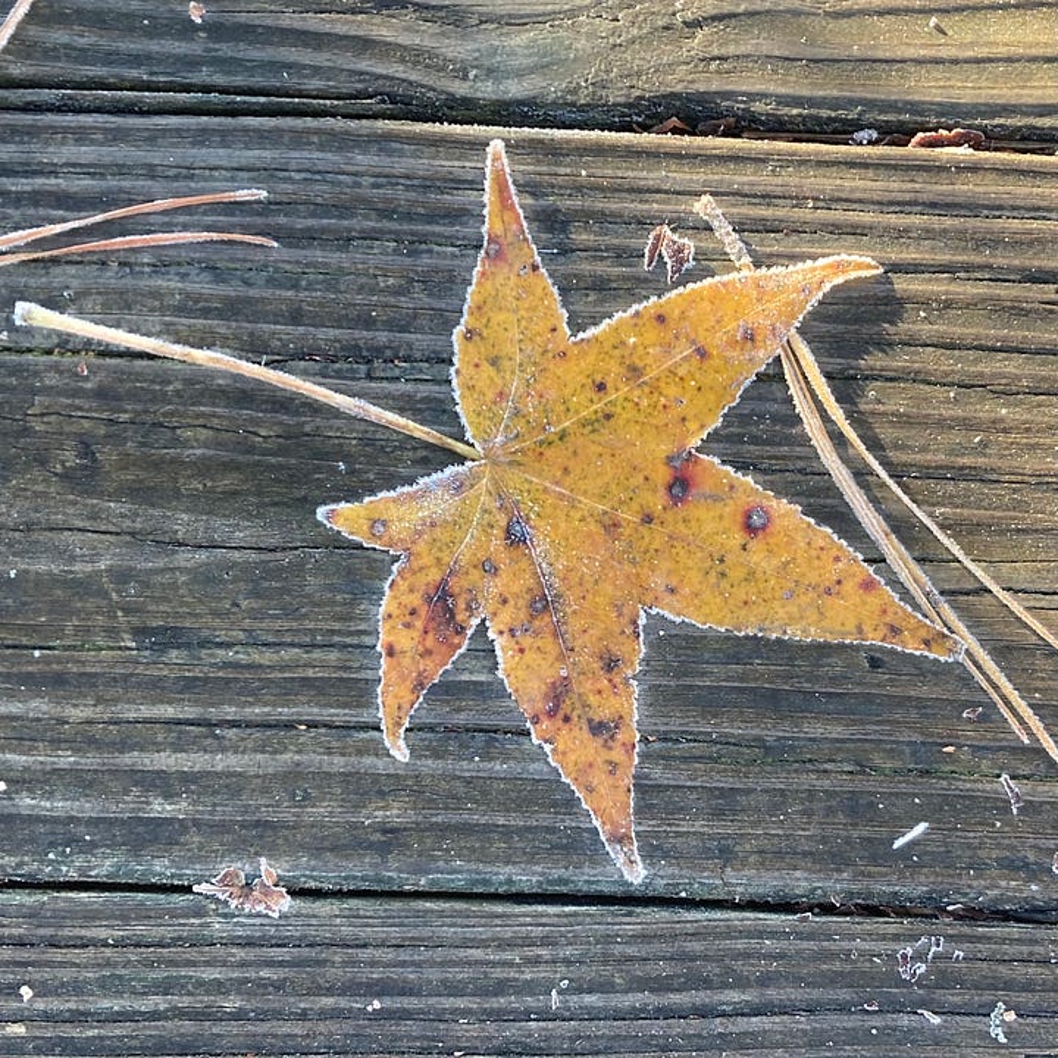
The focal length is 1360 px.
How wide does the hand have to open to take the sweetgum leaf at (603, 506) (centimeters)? 11.6
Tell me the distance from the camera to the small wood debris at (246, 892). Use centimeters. 26.1
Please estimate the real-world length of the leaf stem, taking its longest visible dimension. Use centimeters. 8.6
